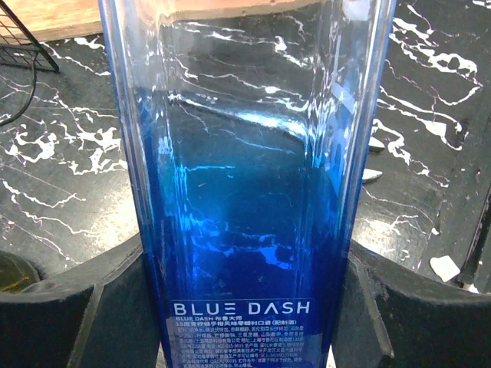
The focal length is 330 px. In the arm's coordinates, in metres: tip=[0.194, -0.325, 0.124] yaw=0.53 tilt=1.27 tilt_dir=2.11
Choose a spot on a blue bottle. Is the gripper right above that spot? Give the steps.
Blue bottle: at (246, 76)
Spot straight below the gripper: (245, 226)
Gap right in the picture ≈ 0.001 m
Gap up in the picture ≈ 0.012 m
Picture right, in the arm's axes = (cos(yaw), sin(yaw)) = (cos(0.53), sin(0.53)) = (0.863, 0.506)
Picture up, in the arm's axes = (-sin(yaw), cos(yaw)) = (-0.506, 0.863)
Move = gap right × picture right + gap up × picture up = 0.001 × (0.863, 0.506) + 0.012 × (-0.506, 0.863) = (-0.005, 0.011) m
Target = tip + move = (0.194, -0.325) + (-0.005, 0.011) = (0.189, -0.314) m
Distance to move = √((-0.005)² + 0.011²) = 0.012 m
Lined up (within 0.02 m)? 0.012 < 0.02, so yes
